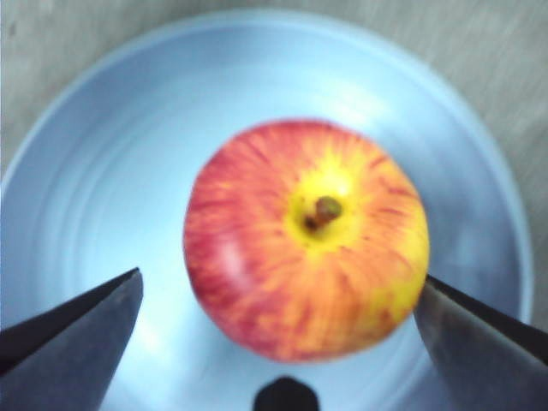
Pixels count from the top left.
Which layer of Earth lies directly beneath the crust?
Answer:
The mantle
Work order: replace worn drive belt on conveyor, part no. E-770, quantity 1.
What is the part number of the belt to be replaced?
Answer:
E-770
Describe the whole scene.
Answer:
A red and yellow apple sits on a round, light blue plate, seen from above. The plate rests on a plain grayish surface. Dark gripper fingers reach in from the lower left and lower right, and a small black tip shows at the bottom.
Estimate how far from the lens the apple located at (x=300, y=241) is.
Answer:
3.7 inches.
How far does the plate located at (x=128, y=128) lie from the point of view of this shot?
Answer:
7.1 inches.
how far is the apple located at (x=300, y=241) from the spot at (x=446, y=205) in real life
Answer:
3.7 inches.
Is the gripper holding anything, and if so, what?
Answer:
It looks positioned around an apple, but a firm grip isn't clear.
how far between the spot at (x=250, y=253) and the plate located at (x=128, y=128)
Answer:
4.7 inches.
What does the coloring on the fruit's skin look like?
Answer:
The skin is streaked and blotched with red and yellow, with a yellow patch around the stem.
